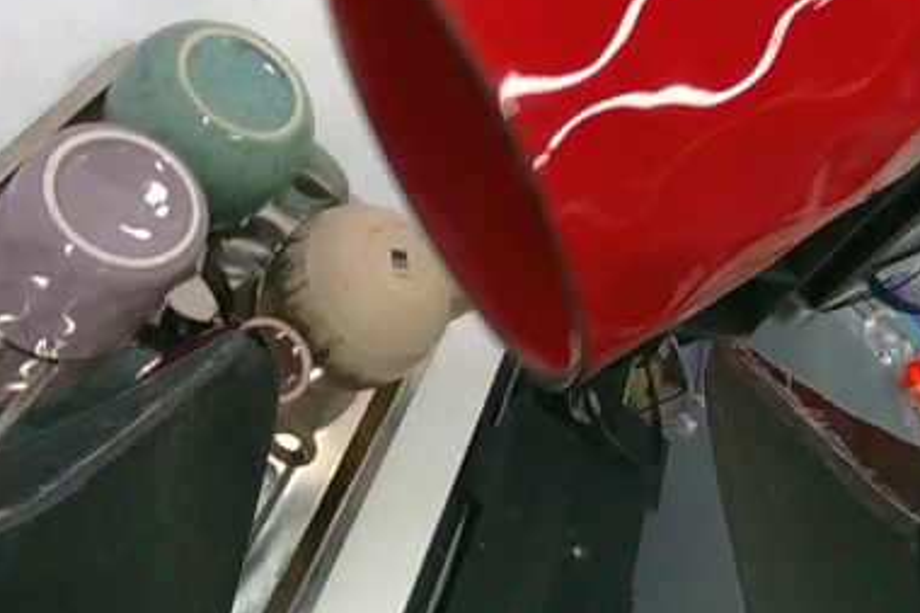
Along the gripper's pointing direction, would the purple mug at (88,219) lie beyond a 10 centimetres advance? Reply YES or NO.
YES

which way to nudge the arm for the rounded beige mug at (366,296), left or right
Left

How far forward of the tool tip is the teal mug at (221,100), along the tool axis (cm)?
27.9 centimetres

